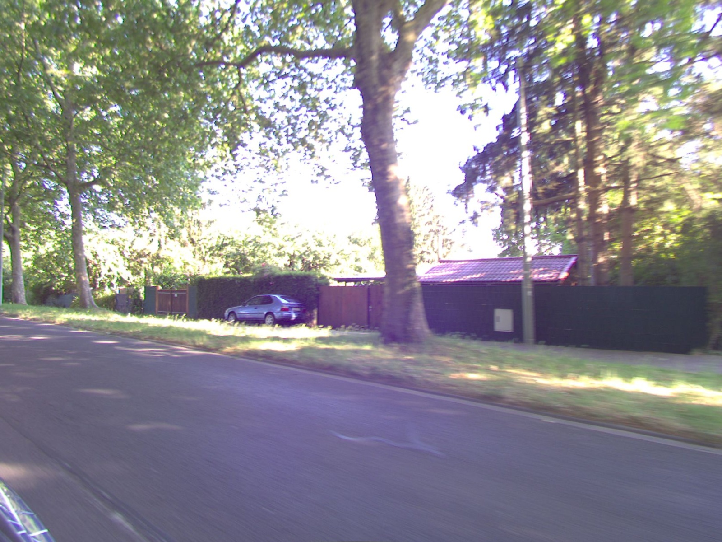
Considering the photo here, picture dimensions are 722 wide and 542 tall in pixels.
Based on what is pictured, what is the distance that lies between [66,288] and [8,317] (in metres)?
20.2

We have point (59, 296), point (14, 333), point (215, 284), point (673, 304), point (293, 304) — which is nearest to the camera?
point (673, 304)

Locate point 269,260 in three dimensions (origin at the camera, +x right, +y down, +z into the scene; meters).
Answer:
(-5.03, -0.58, 24.77)

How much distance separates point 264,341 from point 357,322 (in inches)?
340

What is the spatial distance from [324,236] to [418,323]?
58.1 feet

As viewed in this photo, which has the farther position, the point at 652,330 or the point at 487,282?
the point at 487,282

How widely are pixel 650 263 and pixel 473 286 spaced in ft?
20.0

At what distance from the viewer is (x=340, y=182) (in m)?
14.2

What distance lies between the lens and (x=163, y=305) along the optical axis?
28897 mm

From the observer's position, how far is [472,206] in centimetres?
1365

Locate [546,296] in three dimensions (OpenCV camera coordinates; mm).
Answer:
(5436, 705, 13188)

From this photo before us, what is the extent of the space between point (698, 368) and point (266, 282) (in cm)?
1739

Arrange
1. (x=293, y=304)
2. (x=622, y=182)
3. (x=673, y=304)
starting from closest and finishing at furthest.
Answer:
(x=673, y=304)
(x=622, y=182)
(x=293, y=304)

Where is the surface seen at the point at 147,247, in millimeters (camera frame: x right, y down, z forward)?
(-18590, -1959, 39121)

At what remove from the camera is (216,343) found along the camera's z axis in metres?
9.82

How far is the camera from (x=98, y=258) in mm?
30456

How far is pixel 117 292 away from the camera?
32.6 m

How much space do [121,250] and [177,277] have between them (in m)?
5.39

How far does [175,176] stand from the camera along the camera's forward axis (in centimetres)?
1926

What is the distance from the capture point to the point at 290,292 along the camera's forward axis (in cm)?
2076

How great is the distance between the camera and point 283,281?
21.2 meters

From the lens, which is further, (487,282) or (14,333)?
(487,282)

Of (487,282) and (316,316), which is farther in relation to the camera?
(316,316)
